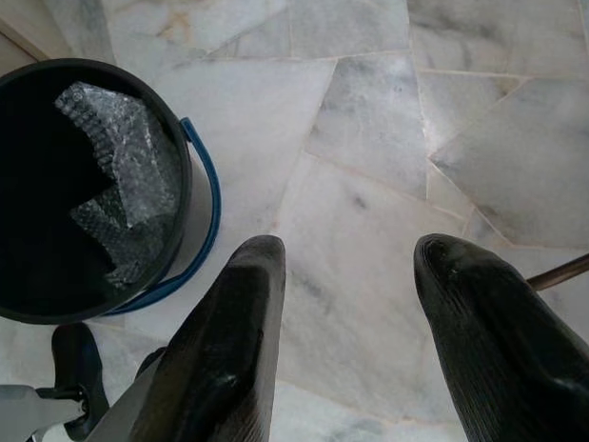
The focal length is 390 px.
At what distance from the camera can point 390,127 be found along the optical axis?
0.70 meters

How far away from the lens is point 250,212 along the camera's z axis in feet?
2.24

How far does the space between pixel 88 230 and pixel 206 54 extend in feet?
1.24

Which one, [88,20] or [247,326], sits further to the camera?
[88,20]

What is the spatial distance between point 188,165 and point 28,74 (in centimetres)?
19.6

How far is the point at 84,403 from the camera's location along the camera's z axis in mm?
617

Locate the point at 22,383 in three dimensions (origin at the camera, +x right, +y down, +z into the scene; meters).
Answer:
(-0.464, 0.277, 0.658)

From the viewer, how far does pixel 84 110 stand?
1.427 feet

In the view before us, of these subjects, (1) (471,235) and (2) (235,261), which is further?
(1) (471,235)

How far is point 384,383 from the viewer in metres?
0.66

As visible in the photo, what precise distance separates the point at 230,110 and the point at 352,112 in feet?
0.73

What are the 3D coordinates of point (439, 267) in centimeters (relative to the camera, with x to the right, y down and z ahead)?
(3.0, 1.0, 8.1)

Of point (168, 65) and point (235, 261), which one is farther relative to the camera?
point (168, 65)

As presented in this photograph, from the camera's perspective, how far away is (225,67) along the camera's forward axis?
0.71 m

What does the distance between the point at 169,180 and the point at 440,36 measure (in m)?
0.58

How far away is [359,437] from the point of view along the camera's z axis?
2.131 ft

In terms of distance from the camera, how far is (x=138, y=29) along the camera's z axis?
0.72m

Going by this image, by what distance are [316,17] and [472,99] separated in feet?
1.08

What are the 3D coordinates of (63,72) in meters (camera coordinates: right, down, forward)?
(-0.251, -0.161, 0.414)

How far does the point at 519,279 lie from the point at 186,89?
0.73 metres

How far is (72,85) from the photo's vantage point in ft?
1.41
